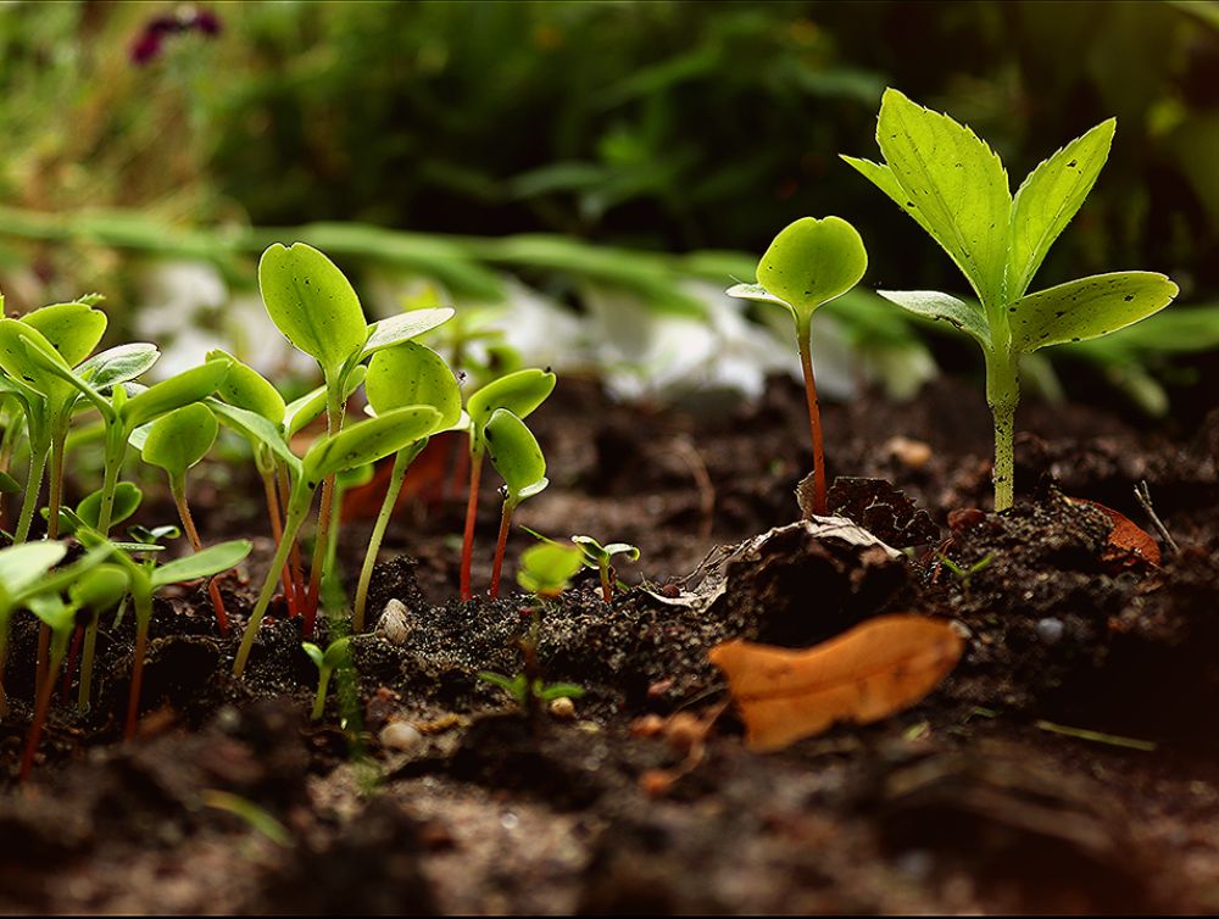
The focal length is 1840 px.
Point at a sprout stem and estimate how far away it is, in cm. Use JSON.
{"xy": [813, 413], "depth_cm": 23.4}
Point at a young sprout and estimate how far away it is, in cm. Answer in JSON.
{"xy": [1001, 250], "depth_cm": 22.6}
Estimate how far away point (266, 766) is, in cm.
19.1
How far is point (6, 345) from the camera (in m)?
0.212
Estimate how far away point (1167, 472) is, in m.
0.292
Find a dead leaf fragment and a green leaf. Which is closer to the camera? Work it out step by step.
Dead leaf fragment: pixel (836, 678), depth ~ 19.8 cm
Green leaf: pixel (950, 189), depth ~ 22.2 cm
Depths: 19.8 < 22.2
Closer to the camera: dead leaf fragment
